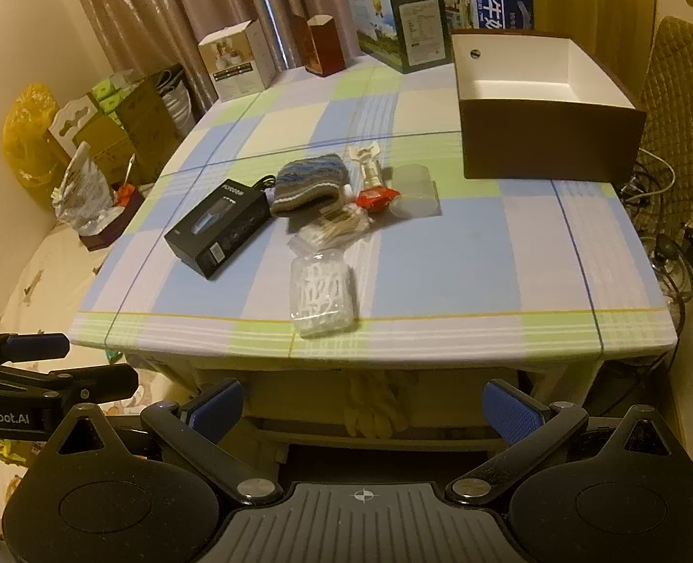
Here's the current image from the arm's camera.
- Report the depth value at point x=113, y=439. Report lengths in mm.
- Approx. 63 mm.
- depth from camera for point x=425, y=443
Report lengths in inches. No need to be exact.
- Approx. 28 in.
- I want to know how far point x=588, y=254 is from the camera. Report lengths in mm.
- Approx. 335 mm.
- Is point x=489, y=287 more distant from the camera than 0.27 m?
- Yes.
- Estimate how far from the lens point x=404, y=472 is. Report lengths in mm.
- Approx. 858 mm.
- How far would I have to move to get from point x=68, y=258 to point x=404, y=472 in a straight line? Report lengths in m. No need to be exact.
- Approx. 1.42 m.
